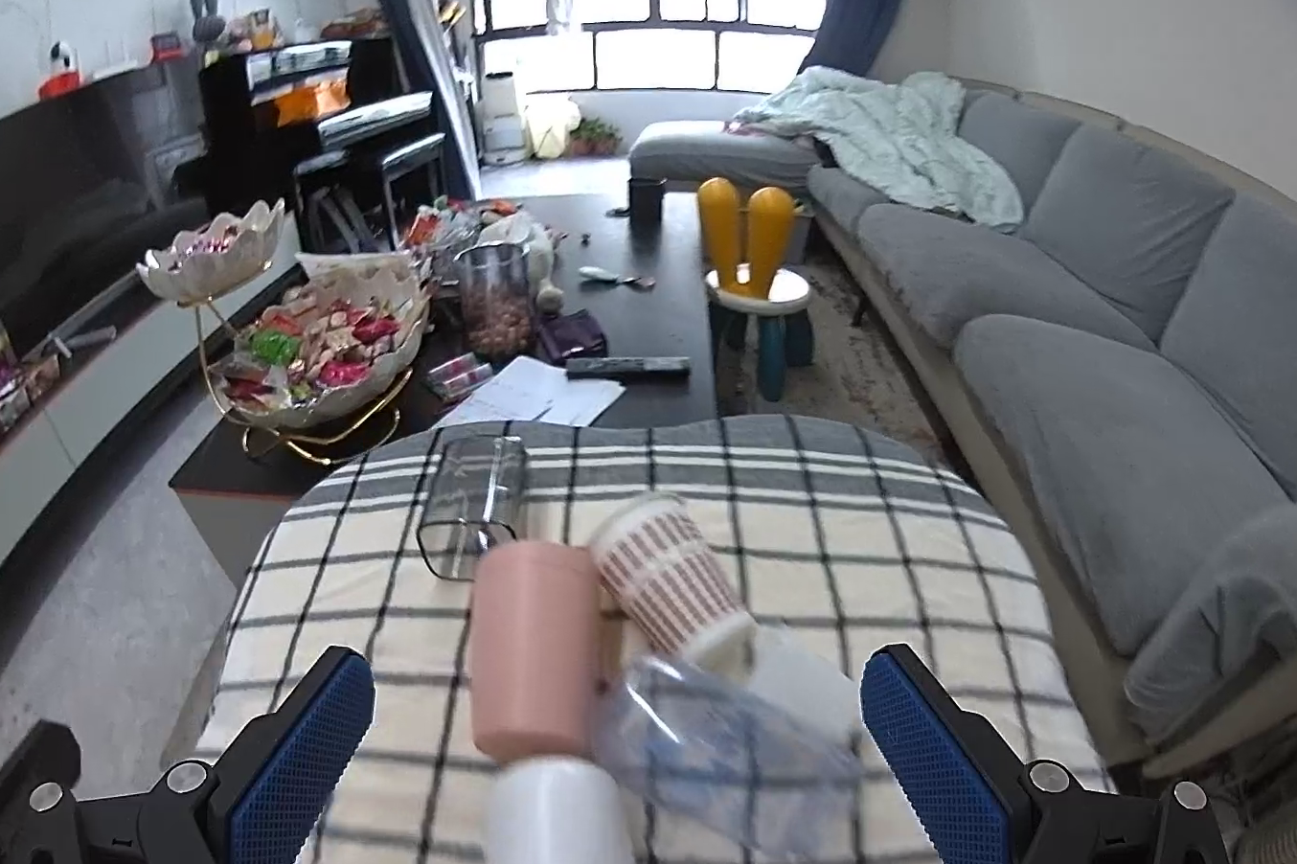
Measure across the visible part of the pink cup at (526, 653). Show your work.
Real size ≈ 7.0 cm
Opposite edges: (468, 649), (604, 659)
Apparent size = sqrt((604 - 468)^2 + (659 - 649)^2) = 136 px
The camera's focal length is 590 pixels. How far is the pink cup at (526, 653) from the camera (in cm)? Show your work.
Depth = focal length * real size / apparent size = 590 * 7.0 / 136 = 30.4 cm
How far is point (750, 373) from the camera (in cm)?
150.7
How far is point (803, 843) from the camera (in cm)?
25.0
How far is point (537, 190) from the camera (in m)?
3.21
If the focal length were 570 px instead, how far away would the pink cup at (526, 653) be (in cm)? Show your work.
Depth = focal length * real size / apparent size = 570 * 7.0 / 136 = 29.3 cm
